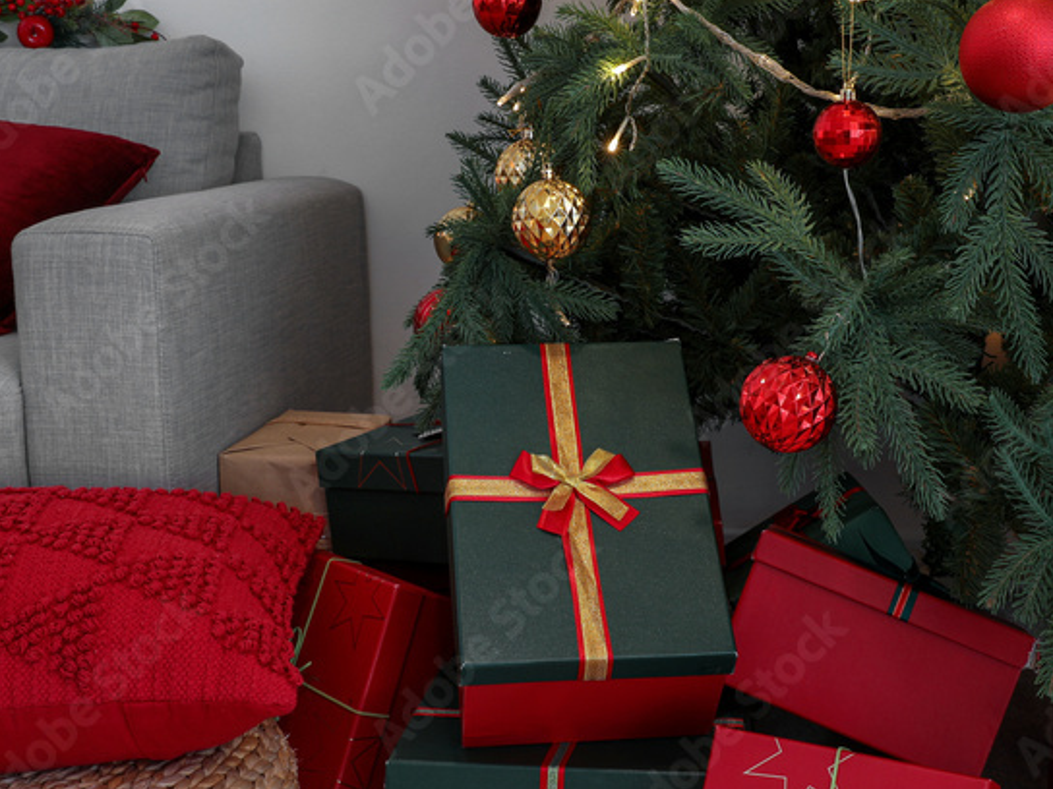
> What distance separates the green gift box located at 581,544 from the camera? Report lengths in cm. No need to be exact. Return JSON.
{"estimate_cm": 112}
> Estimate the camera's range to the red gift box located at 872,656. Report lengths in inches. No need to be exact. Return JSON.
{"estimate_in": 45}
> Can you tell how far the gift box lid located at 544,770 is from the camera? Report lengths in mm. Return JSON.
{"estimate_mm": 1092}
